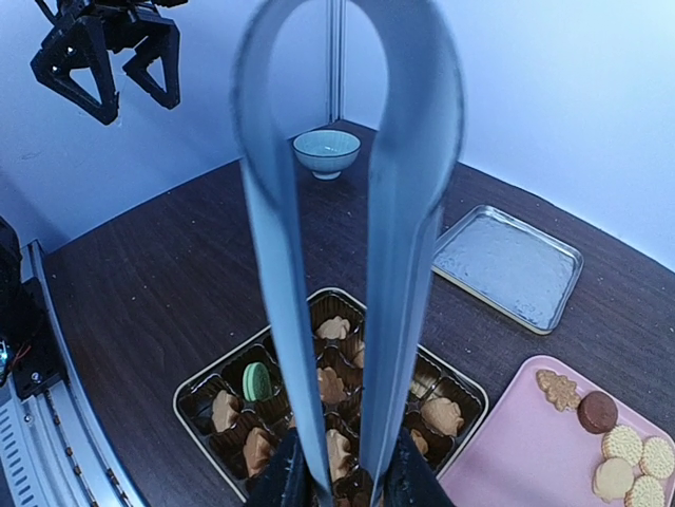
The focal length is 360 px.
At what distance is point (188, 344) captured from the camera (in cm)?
33.7

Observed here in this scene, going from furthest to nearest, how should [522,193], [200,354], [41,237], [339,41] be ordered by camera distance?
1. [339,41]
2. [522,193]
3. [41,237]
4. [200,354]

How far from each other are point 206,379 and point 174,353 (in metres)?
0.096

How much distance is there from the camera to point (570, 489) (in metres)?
0.218

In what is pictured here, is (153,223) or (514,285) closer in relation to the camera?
(514,285)

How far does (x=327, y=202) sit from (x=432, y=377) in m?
0.338

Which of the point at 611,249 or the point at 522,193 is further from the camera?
the point at 522,193

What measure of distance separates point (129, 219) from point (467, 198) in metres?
0.554

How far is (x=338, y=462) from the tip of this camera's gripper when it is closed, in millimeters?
157

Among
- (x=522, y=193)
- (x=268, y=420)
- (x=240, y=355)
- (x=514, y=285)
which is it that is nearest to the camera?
(x=268, y=420)

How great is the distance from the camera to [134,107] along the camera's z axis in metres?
0.483

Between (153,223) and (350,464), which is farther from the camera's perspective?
(153,223)

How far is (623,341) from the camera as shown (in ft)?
1.113

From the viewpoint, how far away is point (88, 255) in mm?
433

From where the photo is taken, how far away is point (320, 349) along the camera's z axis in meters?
0.290

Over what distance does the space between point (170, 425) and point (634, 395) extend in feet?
1.568

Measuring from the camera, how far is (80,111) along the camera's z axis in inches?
16.30

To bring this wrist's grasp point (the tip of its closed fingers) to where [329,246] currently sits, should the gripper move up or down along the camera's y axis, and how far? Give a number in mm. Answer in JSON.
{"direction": "up", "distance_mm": 60}

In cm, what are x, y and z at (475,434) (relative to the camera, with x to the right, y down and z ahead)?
(11.2, 15.6, 26.3)

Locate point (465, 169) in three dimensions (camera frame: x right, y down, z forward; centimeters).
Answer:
(23.6, -15.6, 64.8)

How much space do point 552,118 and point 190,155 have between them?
656mm

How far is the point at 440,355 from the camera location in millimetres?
339

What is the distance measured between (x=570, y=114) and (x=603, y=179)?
0.413 feet

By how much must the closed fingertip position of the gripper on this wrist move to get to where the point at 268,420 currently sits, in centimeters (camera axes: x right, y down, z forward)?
(-5.8, 7.4, 15.5)

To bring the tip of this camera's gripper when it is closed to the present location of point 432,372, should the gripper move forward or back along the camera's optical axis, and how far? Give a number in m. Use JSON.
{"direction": "forward", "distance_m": 0.180}

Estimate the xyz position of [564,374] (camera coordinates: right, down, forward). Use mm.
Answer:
(229, 127, 305)

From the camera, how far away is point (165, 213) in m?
0.512
